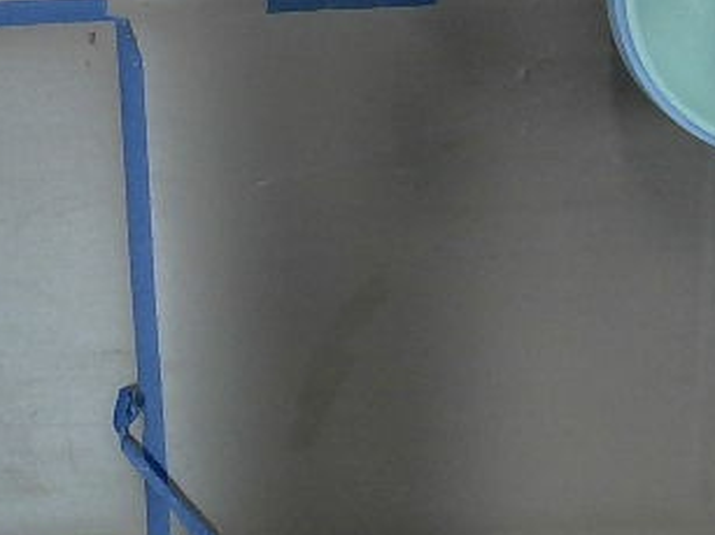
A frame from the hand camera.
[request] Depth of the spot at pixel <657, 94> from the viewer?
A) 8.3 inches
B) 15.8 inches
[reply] B
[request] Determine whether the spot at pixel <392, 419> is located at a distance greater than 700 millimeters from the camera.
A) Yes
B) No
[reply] B
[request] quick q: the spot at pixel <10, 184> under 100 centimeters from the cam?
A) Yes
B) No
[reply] A
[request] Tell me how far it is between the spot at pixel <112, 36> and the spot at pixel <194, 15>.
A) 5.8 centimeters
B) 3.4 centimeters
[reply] B
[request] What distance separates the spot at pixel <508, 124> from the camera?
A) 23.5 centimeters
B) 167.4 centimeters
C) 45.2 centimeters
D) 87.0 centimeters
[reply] C
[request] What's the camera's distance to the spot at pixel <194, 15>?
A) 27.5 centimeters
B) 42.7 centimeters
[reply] B
